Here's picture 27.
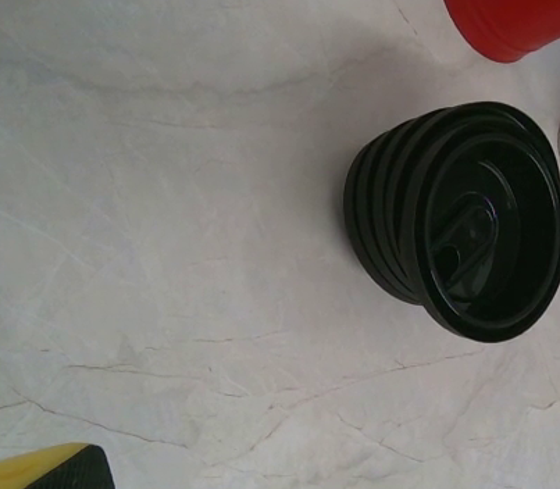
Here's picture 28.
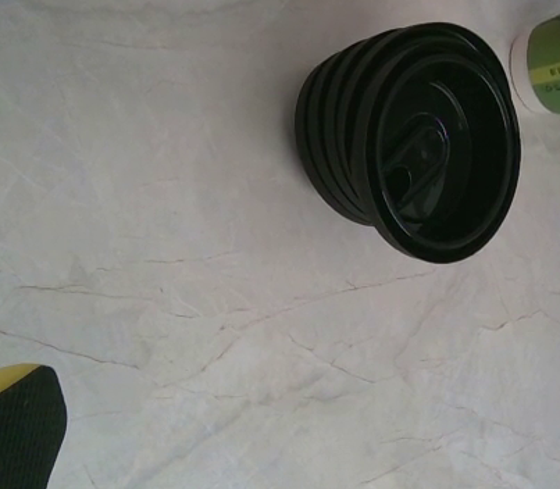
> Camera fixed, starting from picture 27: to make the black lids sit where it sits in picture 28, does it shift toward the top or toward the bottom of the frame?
Toward the top
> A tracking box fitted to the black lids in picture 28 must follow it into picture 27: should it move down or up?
Down
